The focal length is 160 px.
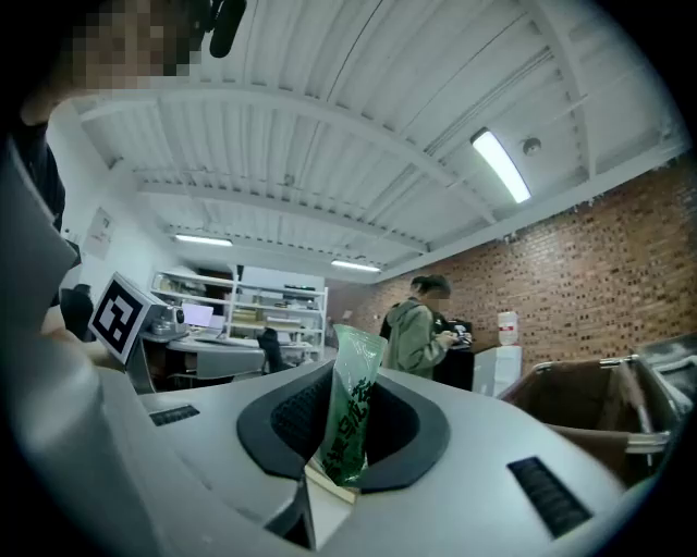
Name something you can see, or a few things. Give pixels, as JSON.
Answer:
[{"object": "green printed plastic packet", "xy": [351, 419]}]

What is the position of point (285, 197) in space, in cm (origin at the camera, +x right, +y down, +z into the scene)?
(-116.9, -175.2, 310.6)

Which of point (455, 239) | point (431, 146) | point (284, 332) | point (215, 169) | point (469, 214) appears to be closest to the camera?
point (431, 146)

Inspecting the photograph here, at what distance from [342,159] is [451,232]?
3.363m

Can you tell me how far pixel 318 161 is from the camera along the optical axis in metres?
2.260

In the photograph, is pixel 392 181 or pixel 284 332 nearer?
pixel 392 181

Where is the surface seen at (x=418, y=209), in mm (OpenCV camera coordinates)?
(1640, -1557, 3190)

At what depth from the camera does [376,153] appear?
2.060 m

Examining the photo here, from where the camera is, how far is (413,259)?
5162 millimetres

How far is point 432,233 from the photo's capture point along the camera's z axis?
401.3 centimetres

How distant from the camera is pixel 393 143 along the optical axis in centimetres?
159.4

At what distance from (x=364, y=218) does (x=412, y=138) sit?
2091 mm

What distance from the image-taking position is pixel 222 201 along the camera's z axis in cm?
274.7

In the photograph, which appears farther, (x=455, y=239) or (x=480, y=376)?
(x=455, y=239)

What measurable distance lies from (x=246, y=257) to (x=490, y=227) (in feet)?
23.887

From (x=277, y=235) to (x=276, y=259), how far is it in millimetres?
1368

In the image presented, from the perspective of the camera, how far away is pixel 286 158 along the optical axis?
218.3cm

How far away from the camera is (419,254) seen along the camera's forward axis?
16.618ft
